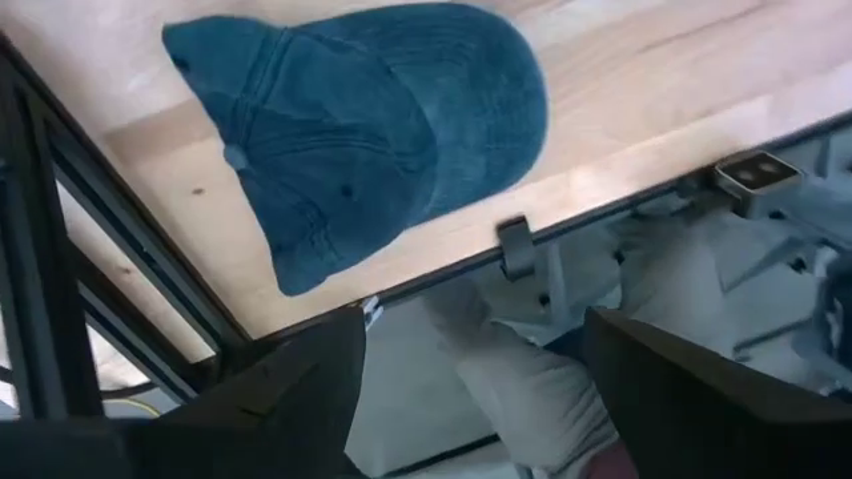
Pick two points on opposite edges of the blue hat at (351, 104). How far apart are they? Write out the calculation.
Physical size ≈ 18.5 cm
Edge pixels: (229, 162), (512, 28)
Apparent size = √((512 - 229)² + (162 - 28)²) = 313 px
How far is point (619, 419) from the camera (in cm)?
8.9
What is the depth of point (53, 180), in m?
0.215
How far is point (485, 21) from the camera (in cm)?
24.1
